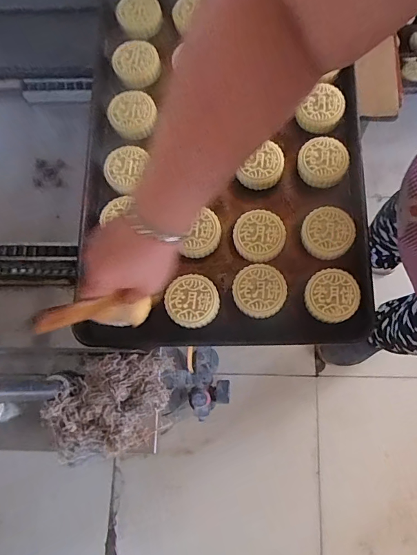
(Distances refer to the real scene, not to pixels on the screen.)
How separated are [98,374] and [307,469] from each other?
83.5cm

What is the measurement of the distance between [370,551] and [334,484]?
7.56 inches

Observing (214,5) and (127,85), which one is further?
(127,85)

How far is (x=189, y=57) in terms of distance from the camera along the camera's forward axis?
0.296m

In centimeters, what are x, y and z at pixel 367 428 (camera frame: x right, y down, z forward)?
(48.2, 45.8, 110.4)

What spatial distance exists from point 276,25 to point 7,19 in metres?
0.702

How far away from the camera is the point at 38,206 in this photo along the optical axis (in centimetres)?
65.7

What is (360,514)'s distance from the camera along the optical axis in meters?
1.033

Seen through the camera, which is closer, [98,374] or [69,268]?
[98,374]

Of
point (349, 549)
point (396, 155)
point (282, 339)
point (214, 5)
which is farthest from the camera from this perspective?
point (396, 155)

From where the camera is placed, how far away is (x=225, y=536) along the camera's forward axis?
1061mm

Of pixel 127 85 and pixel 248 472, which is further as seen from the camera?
pixel 248 472

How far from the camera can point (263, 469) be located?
3.648ft

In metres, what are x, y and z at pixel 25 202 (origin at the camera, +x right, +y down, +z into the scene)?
(-0.292, -0.119, 0.659)

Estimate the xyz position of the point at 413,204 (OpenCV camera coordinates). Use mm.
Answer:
(310, -110, 563)

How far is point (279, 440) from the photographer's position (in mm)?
1124

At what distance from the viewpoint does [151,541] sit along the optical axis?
1.067 m

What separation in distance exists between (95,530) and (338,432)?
758 mm

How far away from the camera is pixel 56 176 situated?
26.33 inches

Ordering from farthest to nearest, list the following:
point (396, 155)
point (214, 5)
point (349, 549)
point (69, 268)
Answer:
point (396, 155) > point (349, 549) > point (69, 268) > point (214, 5)

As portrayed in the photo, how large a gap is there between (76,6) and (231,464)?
3.780 ft

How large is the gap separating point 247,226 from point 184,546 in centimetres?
98.9

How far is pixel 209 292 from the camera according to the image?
52.0cm
